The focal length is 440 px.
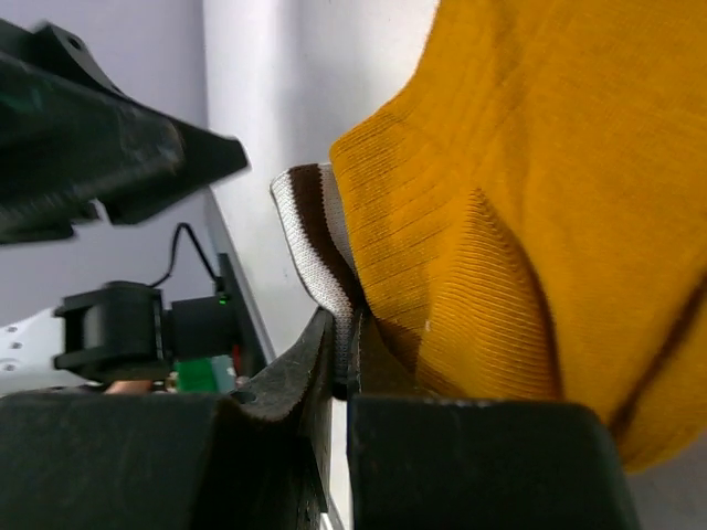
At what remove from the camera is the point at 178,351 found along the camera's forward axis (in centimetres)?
41.0

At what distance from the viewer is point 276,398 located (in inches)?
2.88

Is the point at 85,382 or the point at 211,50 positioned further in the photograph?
the point at 211,50

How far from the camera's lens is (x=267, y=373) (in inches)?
3.49

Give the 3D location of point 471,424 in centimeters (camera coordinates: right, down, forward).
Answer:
(0.8, 1.2, 3.2)

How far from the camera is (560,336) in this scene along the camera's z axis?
0.256 ft

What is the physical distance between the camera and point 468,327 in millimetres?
91

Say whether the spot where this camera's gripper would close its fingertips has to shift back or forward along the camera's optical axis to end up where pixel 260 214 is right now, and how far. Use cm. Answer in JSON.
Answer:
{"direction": "forward", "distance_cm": 18.3}

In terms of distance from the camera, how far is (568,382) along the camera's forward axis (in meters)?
0.078

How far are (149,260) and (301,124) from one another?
0.579 metres

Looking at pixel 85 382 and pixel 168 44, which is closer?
pixel 85 382

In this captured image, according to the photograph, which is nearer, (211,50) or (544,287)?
(544,287)

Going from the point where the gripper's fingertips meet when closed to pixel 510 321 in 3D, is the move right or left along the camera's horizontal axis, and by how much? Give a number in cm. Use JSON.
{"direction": "right", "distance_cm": 3.4}

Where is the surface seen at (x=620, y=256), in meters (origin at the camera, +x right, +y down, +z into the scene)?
(0.039, -0.001, 0.066)

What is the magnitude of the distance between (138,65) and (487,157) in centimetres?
61.2

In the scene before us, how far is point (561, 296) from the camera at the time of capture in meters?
0.077

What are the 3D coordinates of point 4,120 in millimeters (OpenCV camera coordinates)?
(-113, -45, 136)

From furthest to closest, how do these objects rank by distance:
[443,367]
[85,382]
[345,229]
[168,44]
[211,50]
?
[168,44] → [211,50] → [85,382] → [345,229] → [443,367]

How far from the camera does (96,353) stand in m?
0.359

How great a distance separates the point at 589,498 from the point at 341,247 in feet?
0.362

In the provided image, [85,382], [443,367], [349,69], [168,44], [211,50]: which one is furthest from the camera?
[168,44]

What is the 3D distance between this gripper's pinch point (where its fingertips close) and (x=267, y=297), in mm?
201

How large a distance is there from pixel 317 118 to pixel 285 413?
6.16 inches

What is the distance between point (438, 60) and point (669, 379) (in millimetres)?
78

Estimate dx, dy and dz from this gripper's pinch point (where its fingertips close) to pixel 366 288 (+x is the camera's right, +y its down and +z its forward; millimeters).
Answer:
(6, -11, -23)

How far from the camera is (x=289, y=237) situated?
13.7 centimetres

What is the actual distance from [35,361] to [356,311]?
353 mm
